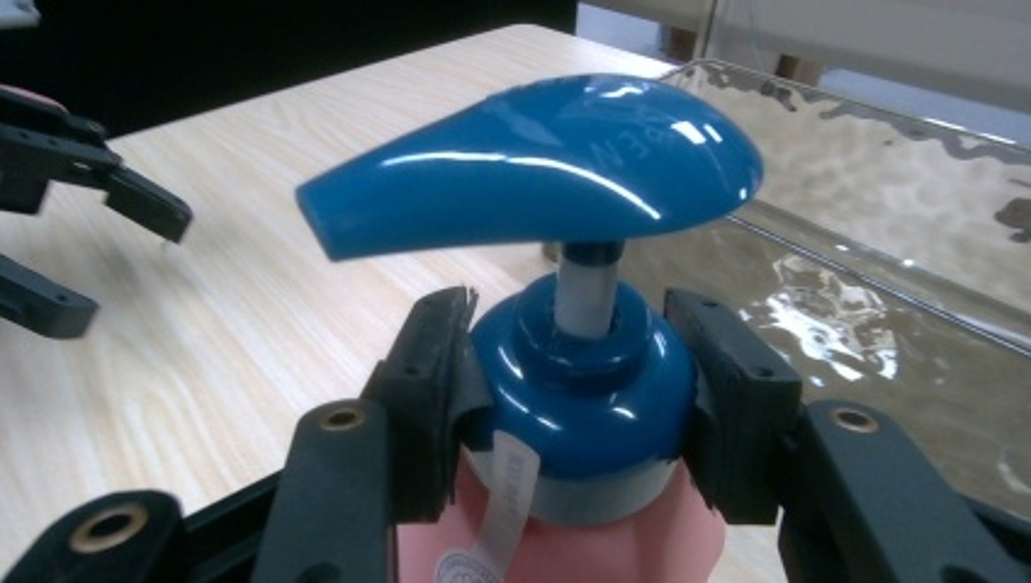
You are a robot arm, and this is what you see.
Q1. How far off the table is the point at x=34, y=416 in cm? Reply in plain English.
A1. Relative to the table, the height of the point at x=34, y=416 is 0.0 centimeters.

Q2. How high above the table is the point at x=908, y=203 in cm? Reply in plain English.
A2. Relative to the table, the height of the point at x=908, y=203 is 3.3 centimeters.

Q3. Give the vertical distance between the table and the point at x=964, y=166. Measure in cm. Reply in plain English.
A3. The point at x=964, y=166 is 5.9 centimeters above the table.

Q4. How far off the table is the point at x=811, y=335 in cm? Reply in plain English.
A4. Relative to the table, the height of the point at x=811, y=335 is 4.6 centimeters.

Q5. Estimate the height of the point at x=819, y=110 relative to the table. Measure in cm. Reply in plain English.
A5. The point at x=819, y=110 is 6.7 centimeters above the table.

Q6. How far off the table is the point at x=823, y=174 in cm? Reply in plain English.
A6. Relative to the table, the height of the point at x=823, y=174 is 3.2 centimeters.

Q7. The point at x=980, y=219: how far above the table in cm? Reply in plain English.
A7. The point at x=980, y=219 is 3.7 centimeters above the table.

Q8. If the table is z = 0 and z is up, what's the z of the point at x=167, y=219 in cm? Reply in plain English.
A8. The point at x=167, y=219 is 3.6 centimeters above the table.

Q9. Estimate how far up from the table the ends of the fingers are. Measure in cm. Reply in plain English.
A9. The fingertips are 11.3 centimeters off the table.

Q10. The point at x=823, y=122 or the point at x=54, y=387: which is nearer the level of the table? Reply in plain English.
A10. Of the point at x=823, y=122 and the point at x=54, y=387, the point at x=54, y=387 is lower.

